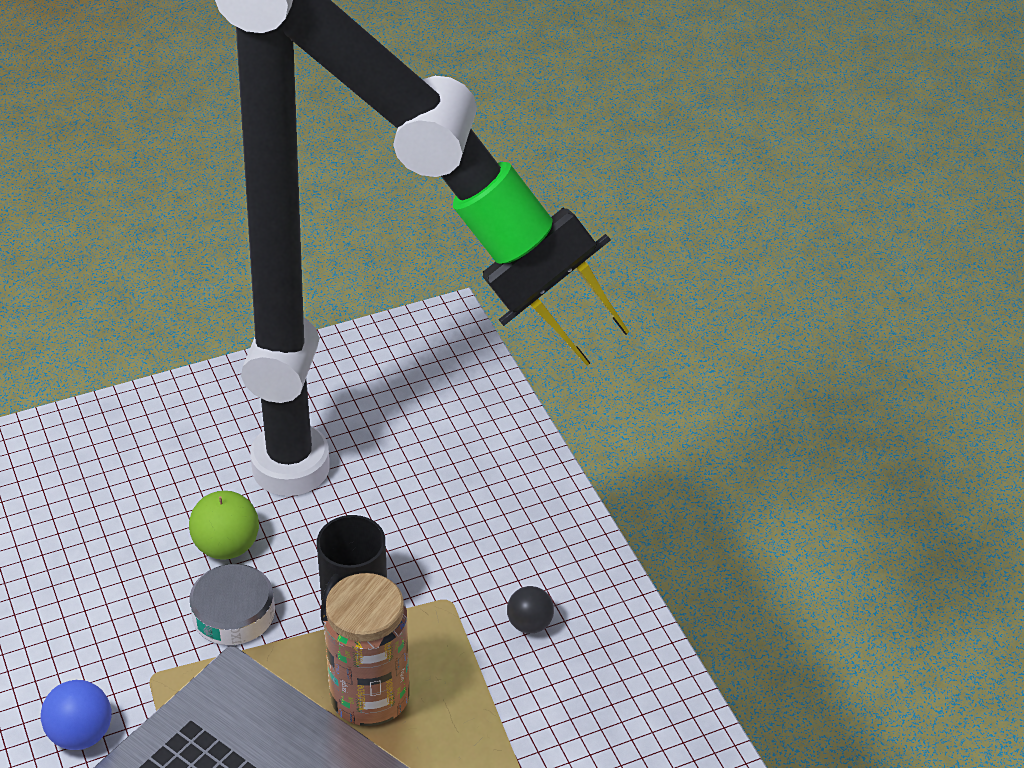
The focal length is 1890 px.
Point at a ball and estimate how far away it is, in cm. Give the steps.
Location: (76, 714)
Edges: (41, 715), (111, 715)
Size in the image = 111 - 41 = 70 px
Physical size ≈ 6.5 cm
Distance from the camera = focal length · physical size / size in the image = 1890 · 6.5 / 70 = 175.5 cm
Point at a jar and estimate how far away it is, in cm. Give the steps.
Location: (367, 649)
Edges: (326, 650), (407, 648)
Size in the image = √((407 - 326)² + (650 - 648)²) = 81 px
Physical size ≈ 7.6 cm
Distance from the camera = focal length · physical size / size in the image = 1890 · 7.6 / 81 = 177.3 cm
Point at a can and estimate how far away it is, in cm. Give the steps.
Location: (232, 604)
Edges: (191, 610), (273, 598)
Size in the image = √((273 - 191)² + (610 - 598)²) = 83 px
Physical size ≈ 8.3 cm
Distance from the camera = focal length · physical size / size in the image = 1890 · 8.3 / 83 = 189.0 cm
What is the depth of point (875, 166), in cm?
376.4
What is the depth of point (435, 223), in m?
3.614
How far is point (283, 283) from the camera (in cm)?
186.5
